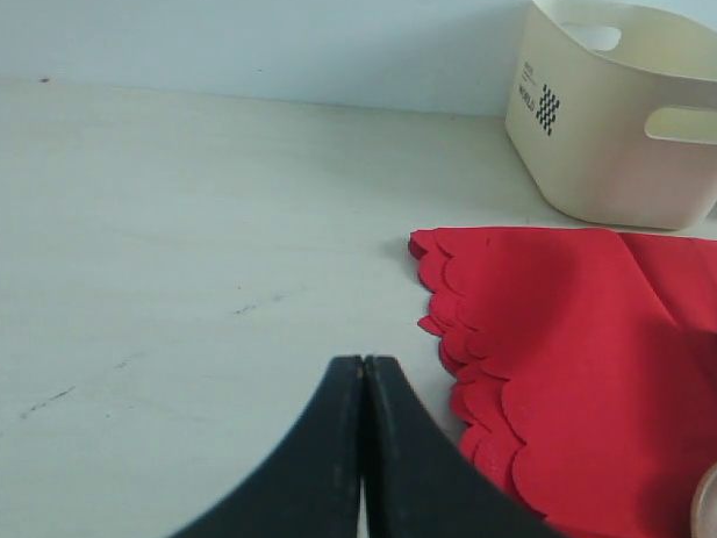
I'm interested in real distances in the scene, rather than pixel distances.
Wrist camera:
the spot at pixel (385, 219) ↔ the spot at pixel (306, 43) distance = 25 cm
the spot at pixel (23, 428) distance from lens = 29 cm
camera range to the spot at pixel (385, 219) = 48 cm
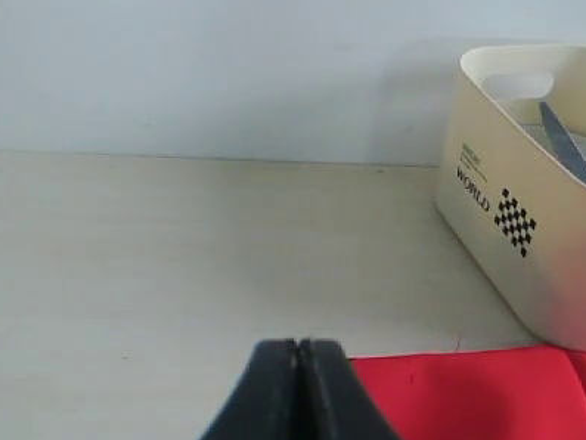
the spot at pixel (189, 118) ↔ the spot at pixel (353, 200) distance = 17 cm
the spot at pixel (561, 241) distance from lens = 49 cm
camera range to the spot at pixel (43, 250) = 58 cm
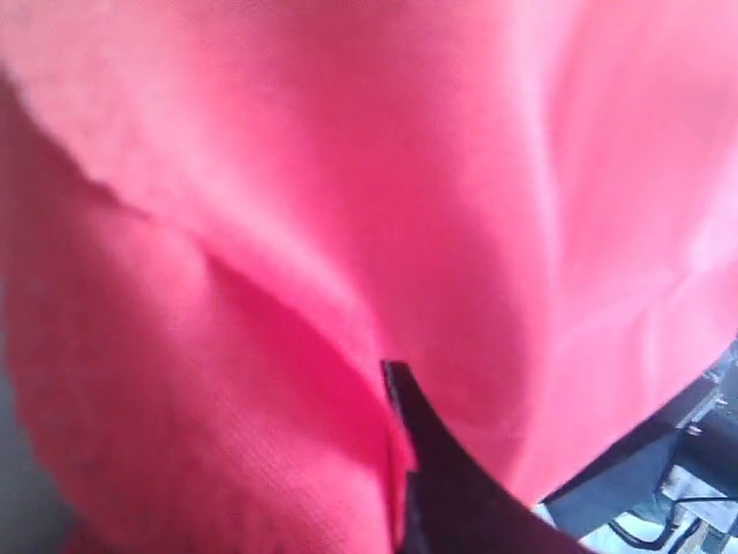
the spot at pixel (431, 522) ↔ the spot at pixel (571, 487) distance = 53 cm
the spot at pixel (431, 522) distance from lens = 6 cm
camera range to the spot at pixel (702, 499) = 53 cm
